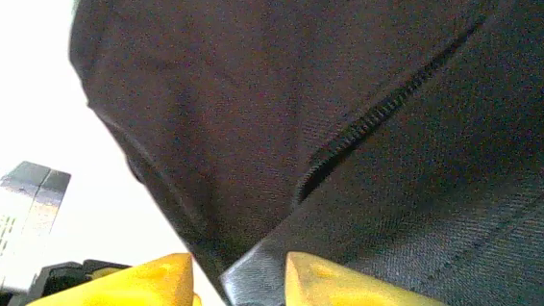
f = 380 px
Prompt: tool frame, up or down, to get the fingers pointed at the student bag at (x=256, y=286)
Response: Down.

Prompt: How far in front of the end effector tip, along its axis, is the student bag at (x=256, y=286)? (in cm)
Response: 5.2cm.

